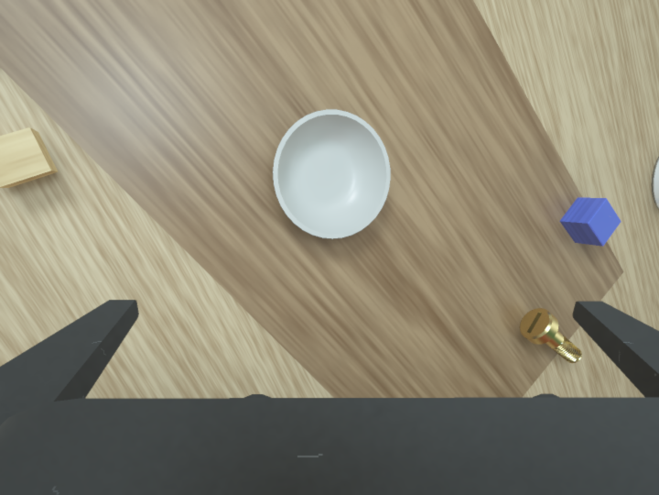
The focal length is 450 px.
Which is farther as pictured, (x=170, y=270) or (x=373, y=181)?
(x=373, y=181)

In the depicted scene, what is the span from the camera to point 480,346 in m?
0.393

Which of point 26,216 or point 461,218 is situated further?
point 461,218

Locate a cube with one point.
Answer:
(590, 221)

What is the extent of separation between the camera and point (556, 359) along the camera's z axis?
43.2 centimetres

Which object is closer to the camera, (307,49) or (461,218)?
(307,49)

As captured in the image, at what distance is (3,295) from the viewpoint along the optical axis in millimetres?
256

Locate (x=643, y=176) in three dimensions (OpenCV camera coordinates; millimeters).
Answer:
(311, -70, 448)

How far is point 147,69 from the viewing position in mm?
269

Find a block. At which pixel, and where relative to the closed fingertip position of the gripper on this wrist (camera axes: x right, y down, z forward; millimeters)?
(23,158), offset (-166, -61, 122)

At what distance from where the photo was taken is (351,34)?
314 millimetres

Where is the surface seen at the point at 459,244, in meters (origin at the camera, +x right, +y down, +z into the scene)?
(0.107, -0.003, 0.371)

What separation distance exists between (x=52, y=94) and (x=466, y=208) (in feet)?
0.969

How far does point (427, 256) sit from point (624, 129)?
245 millimetres

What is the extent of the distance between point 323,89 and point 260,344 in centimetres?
18.2

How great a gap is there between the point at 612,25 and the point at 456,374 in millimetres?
342

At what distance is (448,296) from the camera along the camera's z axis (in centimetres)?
37.3

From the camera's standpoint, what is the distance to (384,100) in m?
0.330

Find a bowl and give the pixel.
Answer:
(331,173)

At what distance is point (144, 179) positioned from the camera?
275 mm

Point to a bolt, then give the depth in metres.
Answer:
(546, 332), 0.379 metres
